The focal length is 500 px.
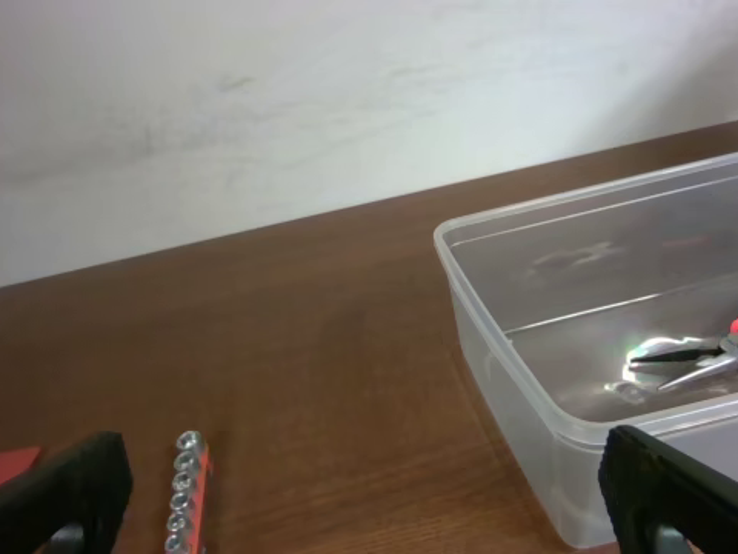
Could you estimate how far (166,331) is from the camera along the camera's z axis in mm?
458

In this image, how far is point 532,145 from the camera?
2.076 ft

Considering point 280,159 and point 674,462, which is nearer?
point 674,462

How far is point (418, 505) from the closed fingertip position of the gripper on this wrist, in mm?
199

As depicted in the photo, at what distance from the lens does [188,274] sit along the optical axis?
1.795ft

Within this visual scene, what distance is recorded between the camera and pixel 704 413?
0.185 meters

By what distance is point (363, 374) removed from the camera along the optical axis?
0.367m

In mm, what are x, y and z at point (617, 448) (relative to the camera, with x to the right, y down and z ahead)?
(45, 31, 90)

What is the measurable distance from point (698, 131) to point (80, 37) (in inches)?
29.37

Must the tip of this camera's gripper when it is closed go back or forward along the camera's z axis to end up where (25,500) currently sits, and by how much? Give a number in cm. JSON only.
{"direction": "back", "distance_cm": 2.8}

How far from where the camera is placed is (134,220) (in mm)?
592

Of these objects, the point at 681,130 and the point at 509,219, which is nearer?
the point at 509,219

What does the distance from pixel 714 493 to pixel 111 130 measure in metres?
0.608

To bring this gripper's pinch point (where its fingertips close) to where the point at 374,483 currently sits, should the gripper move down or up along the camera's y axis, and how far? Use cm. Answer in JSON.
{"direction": "down", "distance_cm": 8.5}

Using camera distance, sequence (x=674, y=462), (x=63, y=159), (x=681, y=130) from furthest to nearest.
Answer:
(x=681, y=130) > (x=63, y=159) > (x=674, y=462)

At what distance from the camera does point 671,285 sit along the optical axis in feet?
1.230

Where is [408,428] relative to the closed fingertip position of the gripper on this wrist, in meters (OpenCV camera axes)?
(0.026, 0.062, 0.221)

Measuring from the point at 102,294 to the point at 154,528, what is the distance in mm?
332

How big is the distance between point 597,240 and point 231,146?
1.341 ft

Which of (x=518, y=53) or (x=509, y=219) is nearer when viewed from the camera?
(x=509, y=219)

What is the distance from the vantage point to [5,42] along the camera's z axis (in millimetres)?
490

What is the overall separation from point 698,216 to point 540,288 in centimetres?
12.1

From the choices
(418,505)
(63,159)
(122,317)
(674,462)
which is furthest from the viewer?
(63,159)

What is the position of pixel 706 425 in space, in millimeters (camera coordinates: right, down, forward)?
(127, 56, 186)

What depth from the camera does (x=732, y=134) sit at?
0.626 meters

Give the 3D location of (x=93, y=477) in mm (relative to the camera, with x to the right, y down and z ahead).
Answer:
(-46, 34, 83)

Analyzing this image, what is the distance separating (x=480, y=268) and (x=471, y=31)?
13.78 inches
